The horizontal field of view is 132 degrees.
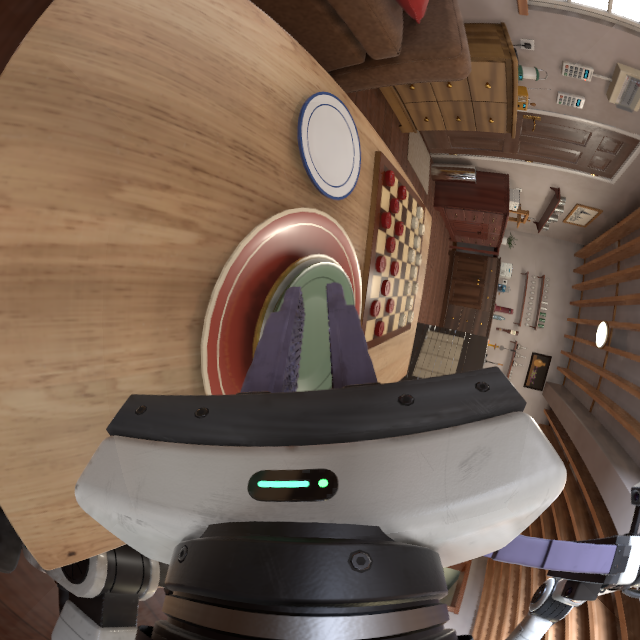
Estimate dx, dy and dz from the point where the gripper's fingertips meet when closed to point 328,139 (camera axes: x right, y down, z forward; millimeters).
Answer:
(14, -205, 81)

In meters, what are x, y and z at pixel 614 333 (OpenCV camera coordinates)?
(3.603, 0.165, 2.001)

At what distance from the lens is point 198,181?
181 millimetres

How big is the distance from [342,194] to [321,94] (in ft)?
0.44

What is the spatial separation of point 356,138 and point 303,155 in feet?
0.44

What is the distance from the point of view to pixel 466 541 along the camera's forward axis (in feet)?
0.14

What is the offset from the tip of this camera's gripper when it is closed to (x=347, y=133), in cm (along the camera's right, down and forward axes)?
(4.1, -23.8, 10.9)

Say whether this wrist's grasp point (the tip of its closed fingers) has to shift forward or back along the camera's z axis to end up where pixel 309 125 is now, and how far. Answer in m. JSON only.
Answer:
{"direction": "forward", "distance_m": 0.044}

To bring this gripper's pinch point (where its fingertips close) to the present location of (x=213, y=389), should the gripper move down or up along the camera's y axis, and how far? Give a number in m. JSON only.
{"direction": "down", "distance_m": 0.073}

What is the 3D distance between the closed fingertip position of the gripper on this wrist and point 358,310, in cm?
22.2

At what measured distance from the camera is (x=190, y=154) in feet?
0.55

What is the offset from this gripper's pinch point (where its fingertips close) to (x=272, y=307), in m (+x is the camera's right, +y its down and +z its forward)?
(-0.040, 0.004, 0.041)

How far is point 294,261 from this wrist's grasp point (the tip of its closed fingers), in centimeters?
9.5

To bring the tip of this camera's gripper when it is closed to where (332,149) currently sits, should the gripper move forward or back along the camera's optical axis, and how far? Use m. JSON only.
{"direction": "forward", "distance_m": 0.093}

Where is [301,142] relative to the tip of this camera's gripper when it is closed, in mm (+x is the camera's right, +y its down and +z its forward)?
(-16, -168, 37)

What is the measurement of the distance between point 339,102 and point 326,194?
0.448 feet

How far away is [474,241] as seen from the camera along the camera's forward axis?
370.3cm

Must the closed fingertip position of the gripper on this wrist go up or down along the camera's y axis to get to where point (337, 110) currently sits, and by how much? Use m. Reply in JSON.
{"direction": "up", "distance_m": 0.253}

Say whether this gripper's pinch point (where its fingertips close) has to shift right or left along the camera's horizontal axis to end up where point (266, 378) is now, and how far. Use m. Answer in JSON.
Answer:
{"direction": "left", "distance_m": 0.017}

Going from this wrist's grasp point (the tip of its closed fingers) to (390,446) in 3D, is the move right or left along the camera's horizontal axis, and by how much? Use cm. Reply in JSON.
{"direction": "right", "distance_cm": 1.9}
